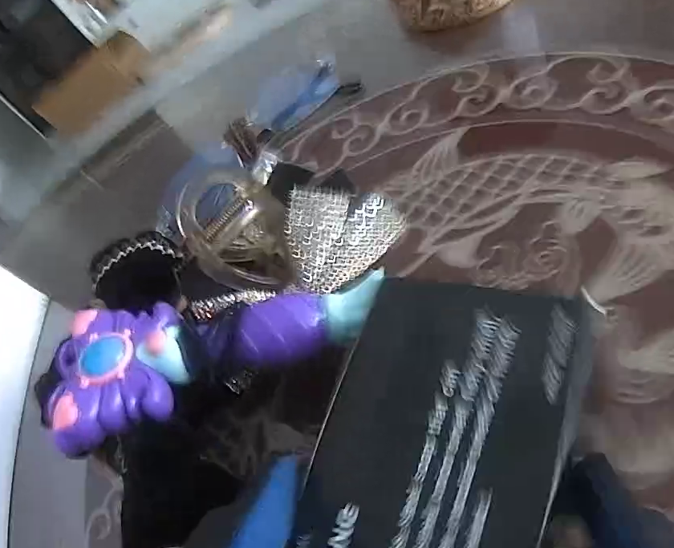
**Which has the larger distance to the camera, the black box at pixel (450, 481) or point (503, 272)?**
Point (503, 272)

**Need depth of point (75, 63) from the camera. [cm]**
276.6 centimetres

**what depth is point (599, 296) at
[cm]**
13.3 centimetres

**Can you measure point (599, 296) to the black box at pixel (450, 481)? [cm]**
7.7 centimetres

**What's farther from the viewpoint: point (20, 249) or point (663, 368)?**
Point (20, 249)

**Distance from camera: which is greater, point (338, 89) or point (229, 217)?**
Point (338, 89)

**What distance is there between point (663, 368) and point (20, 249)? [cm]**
58.1 centimetres

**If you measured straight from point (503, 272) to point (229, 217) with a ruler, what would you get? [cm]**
9.5 centimetres

